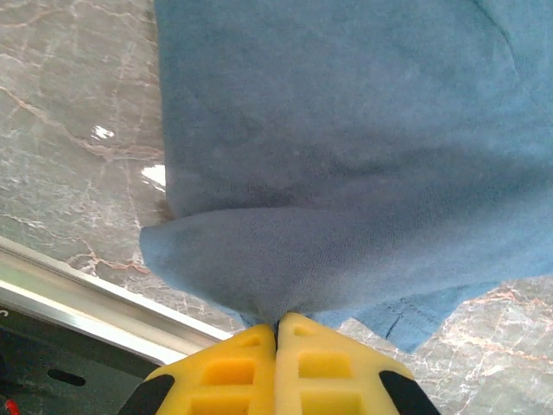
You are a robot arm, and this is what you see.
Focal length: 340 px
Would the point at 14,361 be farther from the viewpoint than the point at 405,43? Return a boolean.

True

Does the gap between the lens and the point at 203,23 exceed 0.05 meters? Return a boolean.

True

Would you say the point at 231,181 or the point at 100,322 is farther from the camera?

The point at 100,322.

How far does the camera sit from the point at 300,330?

~0.083 meters.

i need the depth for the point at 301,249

~0.123 meters.

